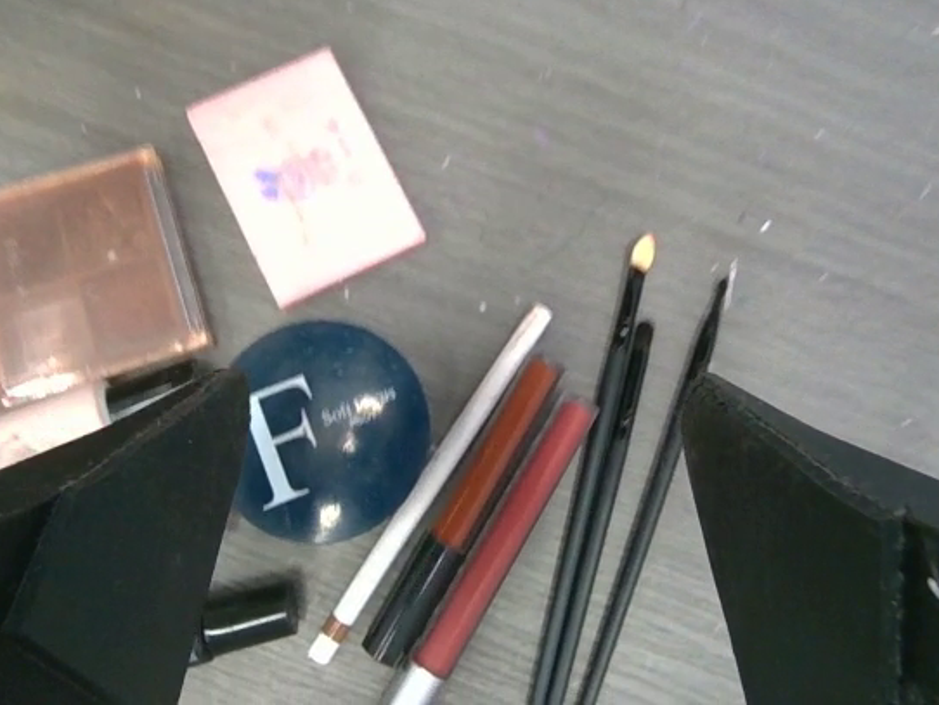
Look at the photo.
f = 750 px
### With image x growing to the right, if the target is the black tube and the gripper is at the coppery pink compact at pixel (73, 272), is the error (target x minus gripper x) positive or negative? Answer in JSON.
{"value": "positive"}

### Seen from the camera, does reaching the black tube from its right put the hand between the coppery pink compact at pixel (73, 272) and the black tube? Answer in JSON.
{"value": "no"}

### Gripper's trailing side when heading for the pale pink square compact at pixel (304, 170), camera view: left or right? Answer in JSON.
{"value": "right"}

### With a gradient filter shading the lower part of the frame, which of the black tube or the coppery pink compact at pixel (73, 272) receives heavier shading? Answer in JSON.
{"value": "the black tube"}

